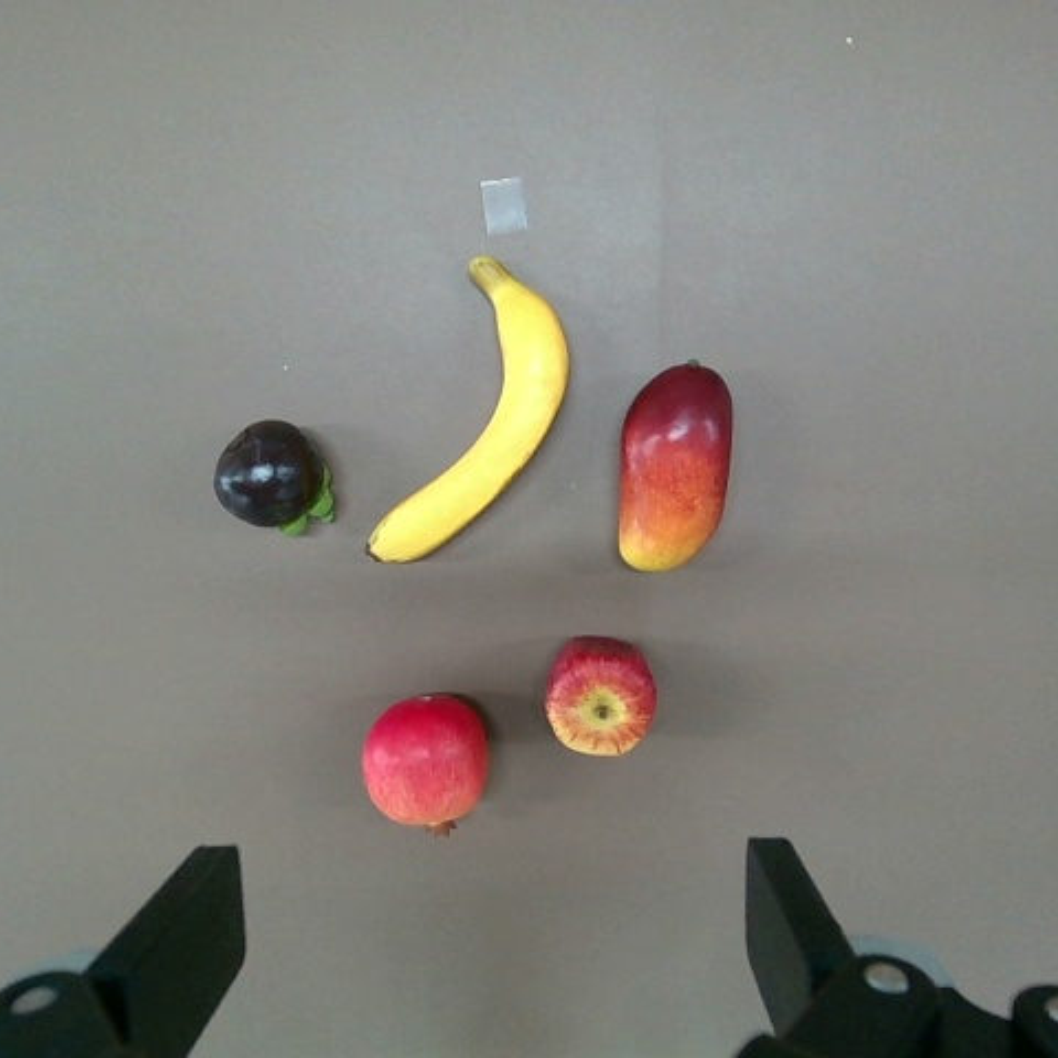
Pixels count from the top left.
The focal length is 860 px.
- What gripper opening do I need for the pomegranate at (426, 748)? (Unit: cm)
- 7.6 centimeters
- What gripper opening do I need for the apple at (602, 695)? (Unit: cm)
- 6.3 centimeters
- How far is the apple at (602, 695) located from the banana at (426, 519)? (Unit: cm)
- 14.5 centimeters
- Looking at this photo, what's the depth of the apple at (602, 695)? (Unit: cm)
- 49.3 centimeters
